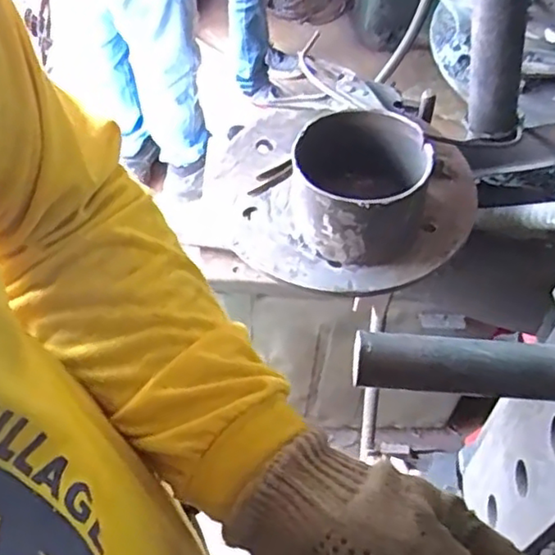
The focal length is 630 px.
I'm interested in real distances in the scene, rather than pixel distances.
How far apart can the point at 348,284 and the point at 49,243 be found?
0.872 ft

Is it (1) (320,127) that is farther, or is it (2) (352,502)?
(1) (320,127)

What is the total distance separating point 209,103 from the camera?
88.33 inches

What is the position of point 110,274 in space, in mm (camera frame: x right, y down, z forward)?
(-86, -2, 330)

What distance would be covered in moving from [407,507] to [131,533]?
11.8 cm

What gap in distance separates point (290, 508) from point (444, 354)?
0.145 m

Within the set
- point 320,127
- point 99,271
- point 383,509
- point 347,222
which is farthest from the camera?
point 320,127

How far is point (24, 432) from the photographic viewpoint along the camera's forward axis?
8.54 inches

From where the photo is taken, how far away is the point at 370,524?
0.272 meters

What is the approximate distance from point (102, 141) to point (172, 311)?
0.099m

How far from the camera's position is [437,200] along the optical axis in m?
0.573

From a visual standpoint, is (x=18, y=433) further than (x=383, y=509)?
No

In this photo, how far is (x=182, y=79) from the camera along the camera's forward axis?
1.431 metres

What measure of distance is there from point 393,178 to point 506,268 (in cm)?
16.2

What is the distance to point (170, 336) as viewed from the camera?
32.4 cm

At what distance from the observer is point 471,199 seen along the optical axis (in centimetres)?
56.0

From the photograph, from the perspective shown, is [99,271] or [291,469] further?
[99,271]

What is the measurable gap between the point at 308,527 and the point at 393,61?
2.129 feet

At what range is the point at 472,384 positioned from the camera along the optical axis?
38.3cm

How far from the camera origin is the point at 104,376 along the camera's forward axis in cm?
32.6

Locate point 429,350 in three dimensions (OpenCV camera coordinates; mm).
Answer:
(93, 44, 385)

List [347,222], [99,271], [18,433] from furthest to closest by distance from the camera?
[347,222], [99,271], [18,433]

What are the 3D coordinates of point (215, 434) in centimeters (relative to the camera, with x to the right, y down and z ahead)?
(-2.9, 7.4, 30.3)
